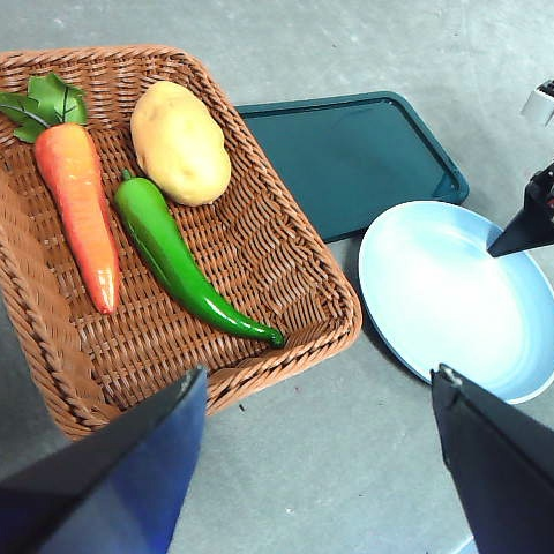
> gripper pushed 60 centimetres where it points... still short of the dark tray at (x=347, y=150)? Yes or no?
no
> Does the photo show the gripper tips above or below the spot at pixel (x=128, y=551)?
above
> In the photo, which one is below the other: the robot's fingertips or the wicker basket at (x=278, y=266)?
the robot's fingertips
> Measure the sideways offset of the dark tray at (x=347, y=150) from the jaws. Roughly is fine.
right: 3 centimetres
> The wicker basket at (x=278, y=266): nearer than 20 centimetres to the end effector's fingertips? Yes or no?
no
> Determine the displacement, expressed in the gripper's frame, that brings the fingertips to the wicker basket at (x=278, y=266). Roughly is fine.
left: 3 centimetres, down: 6 centimetres and forward: 25 centimetres
